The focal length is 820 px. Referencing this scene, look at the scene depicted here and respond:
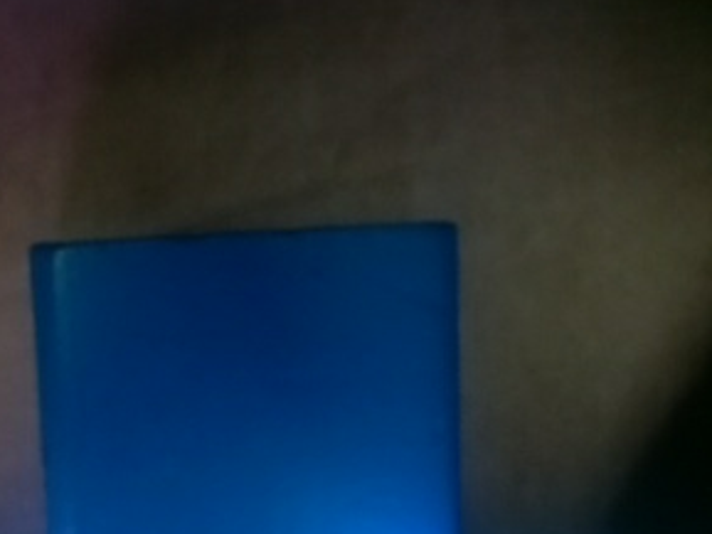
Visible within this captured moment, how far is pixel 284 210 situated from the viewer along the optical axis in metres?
0.080

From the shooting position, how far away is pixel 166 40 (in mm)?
78

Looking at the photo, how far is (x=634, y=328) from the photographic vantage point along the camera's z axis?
86 mm

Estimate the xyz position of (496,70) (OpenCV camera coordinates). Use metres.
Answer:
(0.013, -0.019, 0.085)

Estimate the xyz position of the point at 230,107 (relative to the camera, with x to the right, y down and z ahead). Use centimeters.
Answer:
(-1.2, -1.5, 7.9)

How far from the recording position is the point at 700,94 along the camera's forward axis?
3.55 inches

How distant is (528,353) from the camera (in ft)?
0.273

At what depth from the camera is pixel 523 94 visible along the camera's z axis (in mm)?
86

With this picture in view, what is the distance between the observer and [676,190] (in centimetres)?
8.9

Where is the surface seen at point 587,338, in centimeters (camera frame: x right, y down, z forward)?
(2.2, 0.7, 8.5)

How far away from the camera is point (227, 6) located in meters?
0.080

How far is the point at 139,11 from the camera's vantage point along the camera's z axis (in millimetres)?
78
